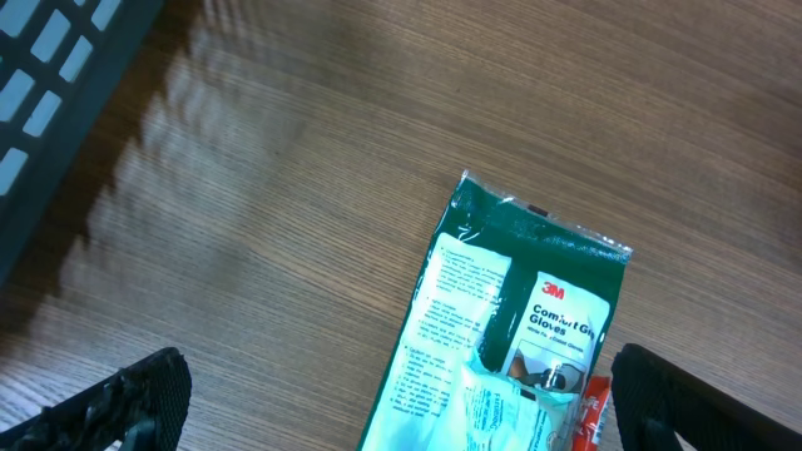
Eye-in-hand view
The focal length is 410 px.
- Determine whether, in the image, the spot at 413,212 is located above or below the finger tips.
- above
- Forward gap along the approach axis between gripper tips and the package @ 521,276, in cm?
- about 15.9cm
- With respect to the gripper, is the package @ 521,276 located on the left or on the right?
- right
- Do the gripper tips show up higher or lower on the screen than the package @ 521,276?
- lower
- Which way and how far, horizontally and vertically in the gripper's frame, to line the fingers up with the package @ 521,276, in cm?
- right by 8.0cm / down by 7.7cm
